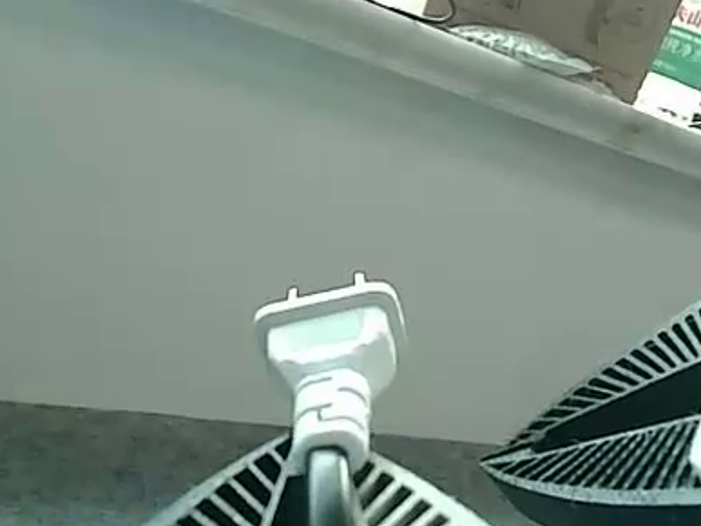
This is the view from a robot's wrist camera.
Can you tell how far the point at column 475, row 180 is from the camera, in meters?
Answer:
Roughly 0.541 m.
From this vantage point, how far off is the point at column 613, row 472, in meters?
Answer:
The camera is 0.148 m from the point at column 613, row 472.
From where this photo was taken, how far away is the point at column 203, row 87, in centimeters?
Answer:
Maybe 45.4 cm.
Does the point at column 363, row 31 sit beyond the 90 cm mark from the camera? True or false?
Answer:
false
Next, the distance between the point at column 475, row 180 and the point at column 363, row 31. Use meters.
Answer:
roughly 0.141 m
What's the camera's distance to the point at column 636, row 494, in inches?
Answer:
Approximately 5.4 in.
